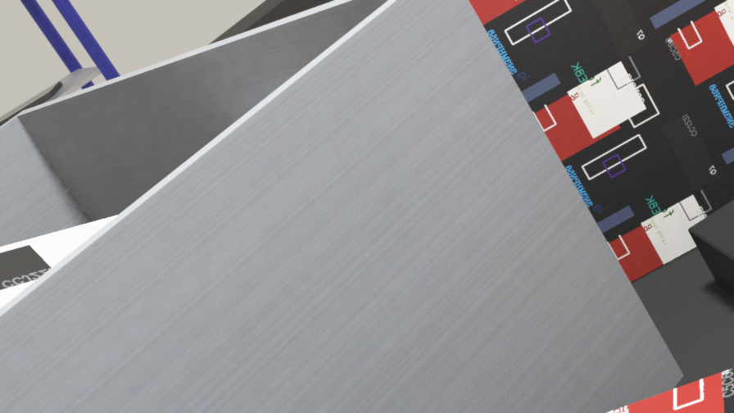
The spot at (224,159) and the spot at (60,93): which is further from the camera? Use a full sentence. From the camera's viewpoint, the farther of the spot at (224,159) and the spot at (60,93) is the spot at (60,93).
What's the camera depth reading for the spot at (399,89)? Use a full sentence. The photo places the spot at (399,89) at a depth of 385 mm.
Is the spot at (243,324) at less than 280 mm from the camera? No
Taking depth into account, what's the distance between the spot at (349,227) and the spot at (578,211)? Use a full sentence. The 3D distance between the spot at (349,227) and the spot at (578,211) comes to 92 mm.
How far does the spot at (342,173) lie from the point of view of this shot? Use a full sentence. Looking through the camera, the spot at (342,173) is about 372 mm away.
